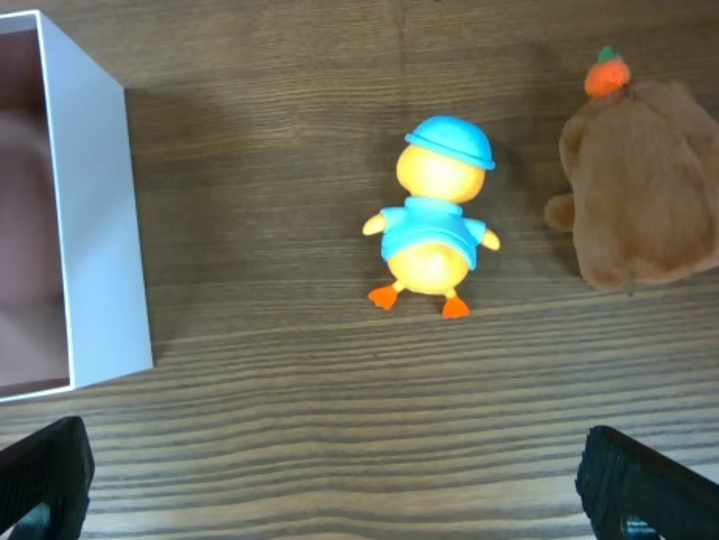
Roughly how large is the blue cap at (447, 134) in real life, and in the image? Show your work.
True span ≈ 4.3 cm
Edge pixels: (419, 125), (491, 150)
Span in the image = √((491 − 419)² + (150 − 125)²) = 76 px
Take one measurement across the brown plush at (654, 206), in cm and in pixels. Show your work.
True span ≈ 10.9 cm
Edge pixels: (599, 95), (689, 274)
Span in the image = √((689 − 599)² + (274 − 95)²) = 200 px
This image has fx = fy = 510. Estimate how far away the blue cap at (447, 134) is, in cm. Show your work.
Depth = focal length × true span ÷ span in the image = 510 × 4.3 ÷ 76 = 28.9 cm
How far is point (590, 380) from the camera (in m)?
0.311
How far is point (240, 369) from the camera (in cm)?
31.9
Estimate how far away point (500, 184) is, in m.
0.324
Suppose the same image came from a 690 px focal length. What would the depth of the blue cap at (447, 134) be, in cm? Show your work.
Depth = focal length × true span ÷ span in the image = 690 × 4.3 ÷ 76 = 39.0 cm
